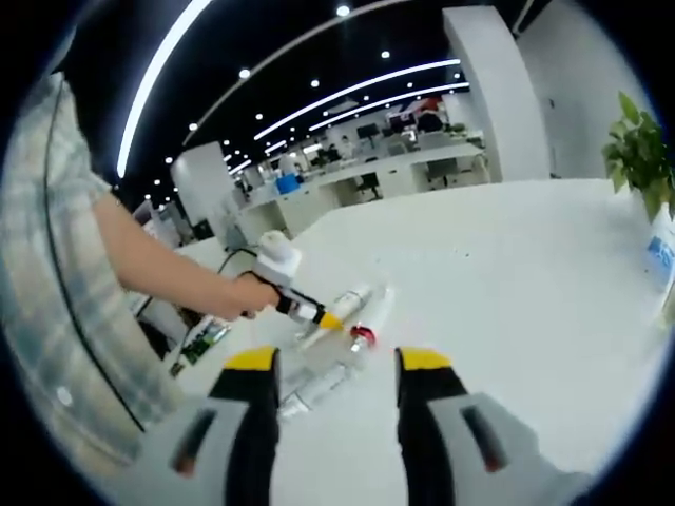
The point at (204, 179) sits 379.5 cm from the camera.
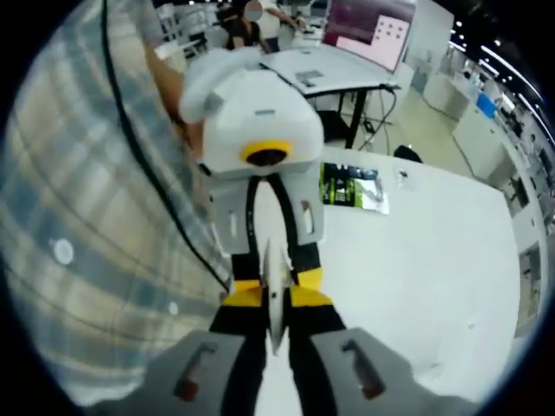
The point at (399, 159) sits 40.7 cm from the camera.
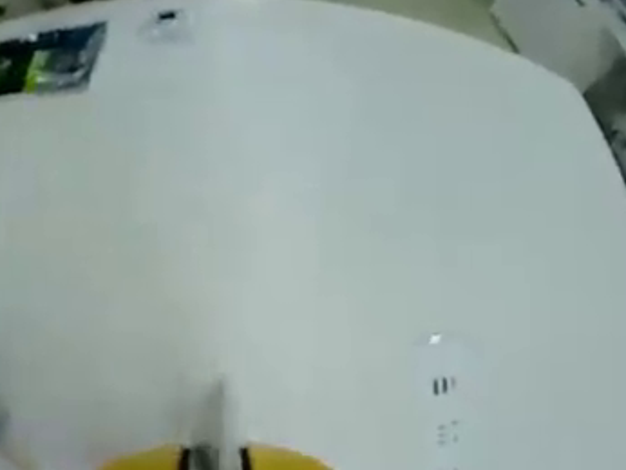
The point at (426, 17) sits 187.6 cm from the camera.
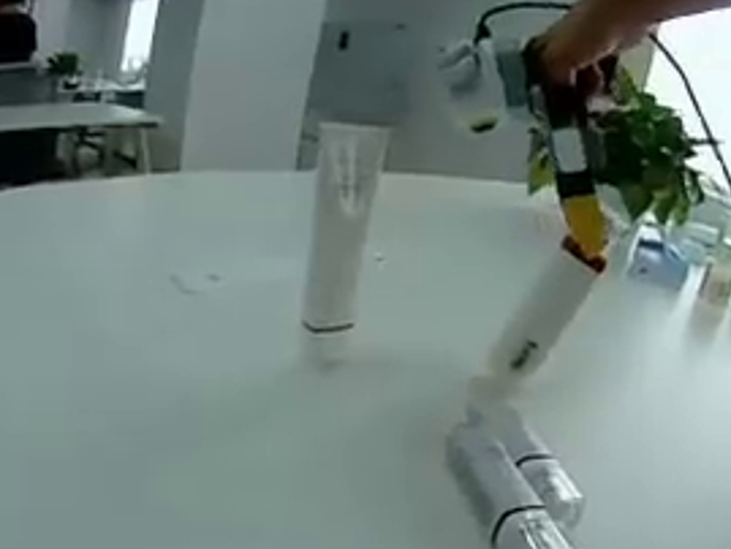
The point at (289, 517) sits 28.1 cm from the camera.
